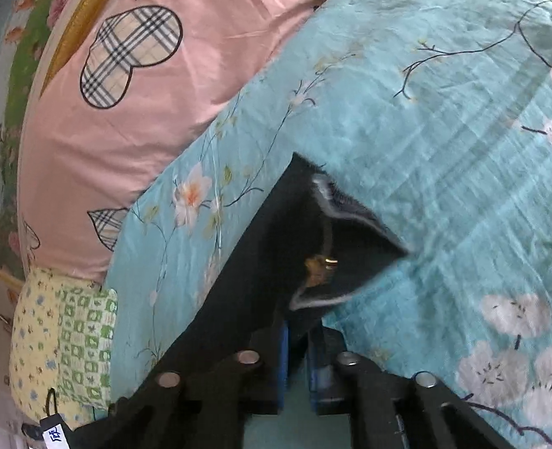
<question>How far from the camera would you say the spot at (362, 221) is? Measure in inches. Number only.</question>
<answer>4</answer>
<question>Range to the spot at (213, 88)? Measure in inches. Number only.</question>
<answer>14</answer>
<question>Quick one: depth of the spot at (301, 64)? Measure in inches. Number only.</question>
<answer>10</answer>
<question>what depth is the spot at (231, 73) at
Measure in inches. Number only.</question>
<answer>14</answer>
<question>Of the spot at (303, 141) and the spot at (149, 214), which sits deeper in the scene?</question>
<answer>spot at (149, 214)</answer>
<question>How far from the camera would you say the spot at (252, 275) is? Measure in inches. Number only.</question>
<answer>6</answer>
